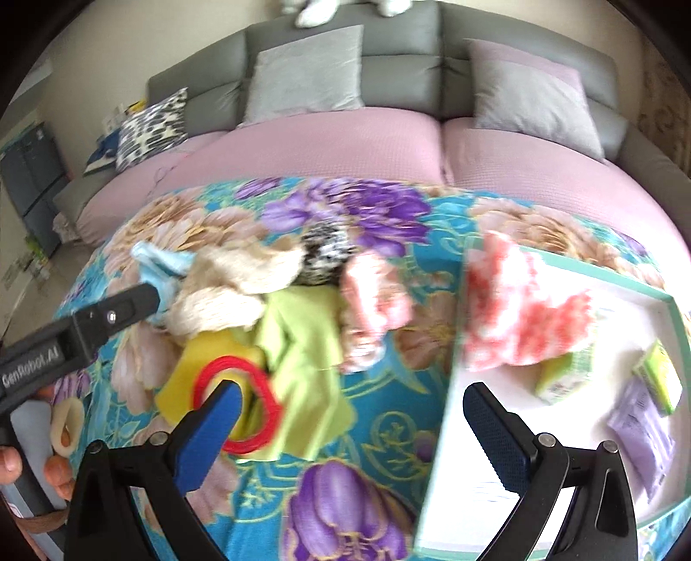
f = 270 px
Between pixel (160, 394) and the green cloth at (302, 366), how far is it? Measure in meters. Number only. 0.11
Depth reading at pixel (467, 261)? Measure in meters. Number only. 0.19
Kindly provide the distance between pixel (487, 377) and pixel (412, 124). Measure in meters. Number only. 0.63
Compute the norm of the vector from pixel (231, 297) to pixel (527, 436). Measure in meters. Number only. 0.16
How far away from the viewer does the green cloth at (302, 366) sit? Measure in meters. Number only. 0.17
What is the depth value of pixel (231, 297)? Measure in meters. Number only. 0.15
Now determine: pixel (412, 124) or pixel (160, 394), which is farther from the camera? pixel (412, 124)
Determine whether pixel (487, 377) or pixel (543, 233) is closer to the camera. pixel (487, 377)
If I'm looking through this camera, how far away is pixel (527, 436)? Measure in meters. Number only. 0.06
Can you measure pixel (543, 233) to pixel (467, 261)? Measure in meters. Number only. 0.16
